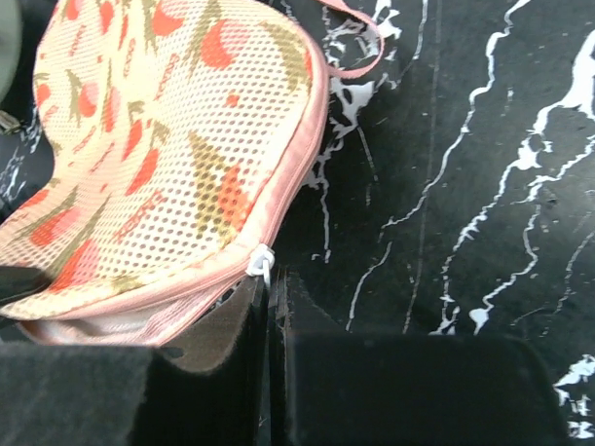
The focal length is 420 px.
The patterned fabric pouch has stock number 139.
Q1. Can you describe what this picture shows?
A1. A black gripper is at the edge of a peach and cream mesh-like pouch with red and olive-green shapes, above a black surface with white marble-like veins.

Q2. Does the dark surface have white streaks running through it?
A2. Yes, white veins run across the dark surface.

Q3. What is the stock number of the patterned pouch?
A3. 139

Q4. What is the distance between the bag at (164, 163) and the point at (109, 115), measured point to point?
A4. 74 mm

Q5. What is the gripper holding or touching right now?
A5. The edge of a patterned fabric pouch

